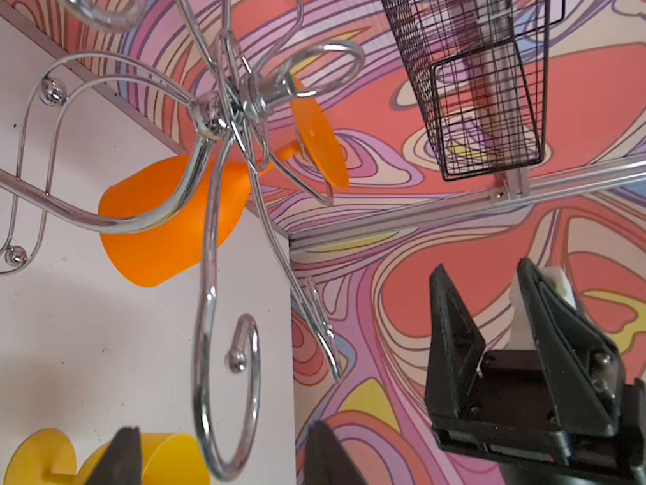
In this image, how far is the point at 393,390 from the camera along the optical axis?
87.1 cm

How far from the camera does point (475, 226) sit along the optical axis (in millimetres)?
922

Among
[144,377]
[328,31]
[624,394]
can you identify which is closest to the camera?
[624,394]

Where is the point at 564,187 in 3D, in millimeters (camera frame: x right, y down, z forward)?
(403, -95, 870)

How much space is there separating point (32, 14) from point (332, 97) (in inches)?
16.51

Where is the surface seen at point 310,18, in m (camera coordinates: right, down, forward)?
(-0.017, -0.257, 0.520)

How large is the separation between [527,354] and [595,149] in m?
0.614

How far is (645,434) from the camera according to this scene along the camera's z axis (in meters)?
0.270

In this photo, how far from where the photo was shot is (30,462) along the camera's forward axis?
0.354 metres

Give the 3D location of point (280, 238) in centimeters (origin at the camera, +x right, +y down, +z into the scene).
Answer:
(-10.1, -1.0, 96.5)

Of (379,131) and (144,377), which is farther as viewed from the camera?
(379,131)

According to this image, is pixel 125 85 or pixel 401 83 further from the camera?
pixel 401 83

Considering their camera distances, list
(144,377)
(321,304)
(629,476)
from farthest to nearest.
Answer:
1. (321,304)
2. (144,377)
3. (629,476)

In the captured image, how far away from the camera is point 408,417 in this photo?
33.39 inches

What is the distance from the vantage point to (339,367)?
91.5cm

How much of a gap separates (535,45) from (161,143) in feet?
1.687

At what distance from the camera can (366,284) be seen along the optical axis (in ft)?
3.162

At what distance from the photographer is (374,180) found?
33.81 inches

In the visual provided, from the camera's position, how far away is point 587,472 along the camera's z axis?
0.267m

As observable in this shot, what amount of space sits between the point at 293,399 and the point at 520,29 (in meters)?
0.725

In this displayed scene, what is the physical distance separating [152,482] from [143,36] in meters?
0.462

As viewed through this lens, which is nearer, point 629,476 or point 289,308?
point 629,476

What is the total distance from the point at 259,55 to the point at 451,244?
54.4cm
